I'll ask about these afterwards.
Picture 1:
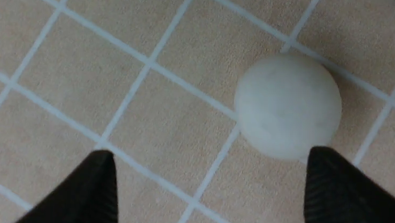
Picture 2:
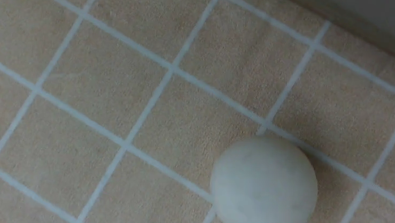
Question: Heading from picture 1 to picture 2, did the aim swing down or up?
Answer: up

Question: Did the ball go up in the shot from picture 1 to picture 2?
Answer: no

